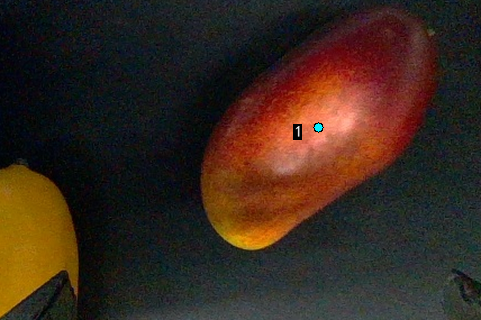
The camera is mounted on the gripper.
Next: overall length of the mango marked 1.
About 10.9 cm
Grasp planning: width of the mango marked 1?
About 5.8 cm
